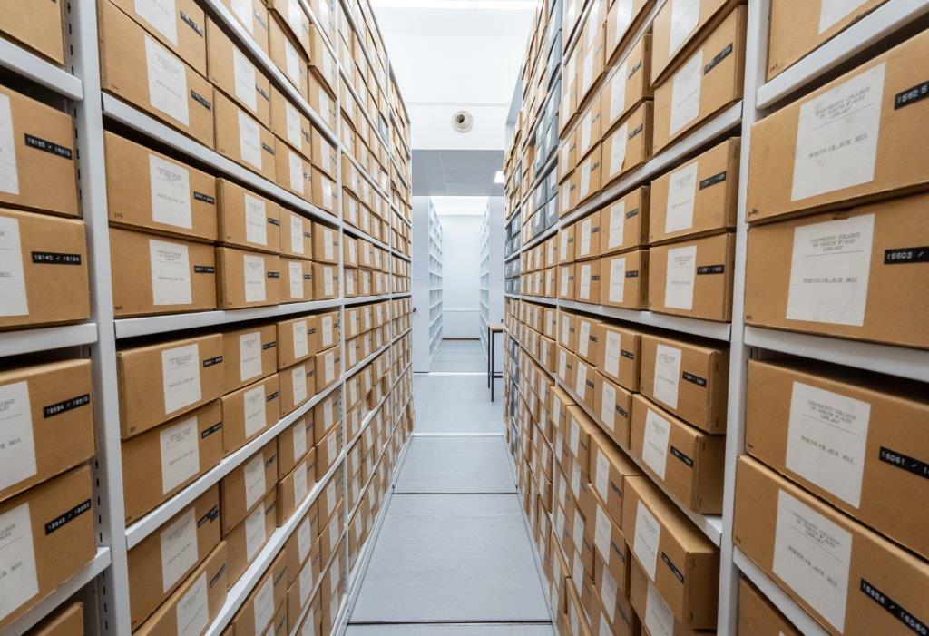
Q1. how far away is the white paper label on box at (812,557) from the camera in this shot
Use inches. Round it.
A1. 21 in.

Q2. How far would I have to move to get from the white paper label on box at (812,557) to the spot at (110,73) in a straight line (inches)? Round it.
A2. 39 in.

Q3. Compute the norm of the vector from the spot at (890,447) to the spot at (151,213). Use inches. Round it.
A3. 36 in.

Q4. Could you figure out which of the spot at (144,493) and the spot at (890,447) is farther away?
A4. The spot at (144,493).

